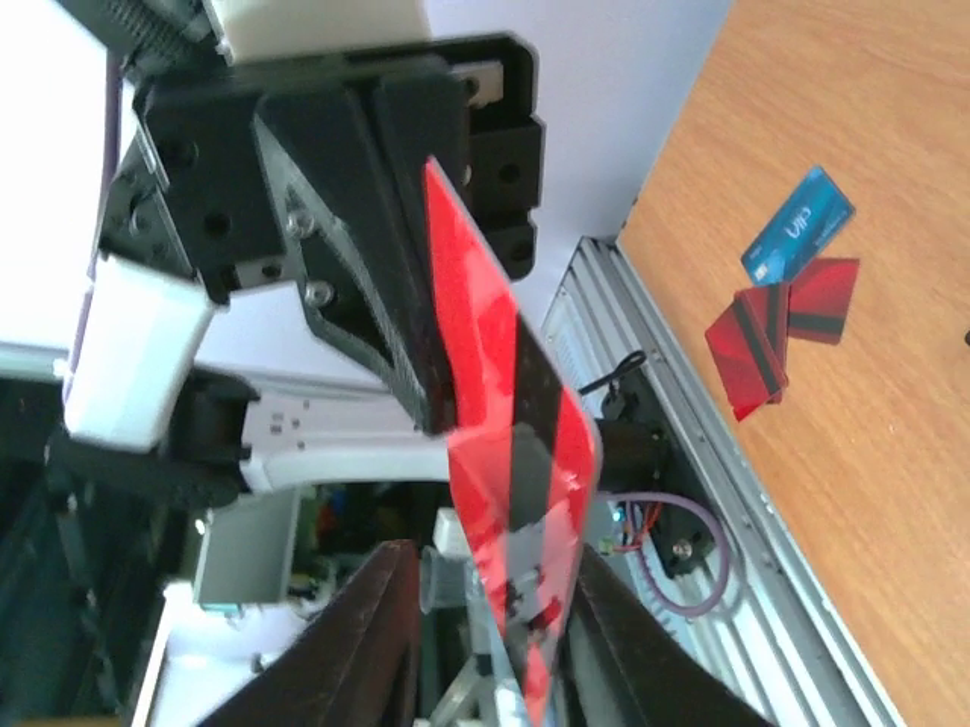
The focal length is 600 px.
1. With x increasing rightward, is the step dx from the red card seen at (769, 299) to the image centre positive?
No
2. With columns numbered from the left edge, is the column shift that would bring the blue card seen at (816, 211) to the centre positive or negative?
Negative
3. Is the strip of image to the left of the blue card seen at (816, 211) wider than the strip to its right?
Yes
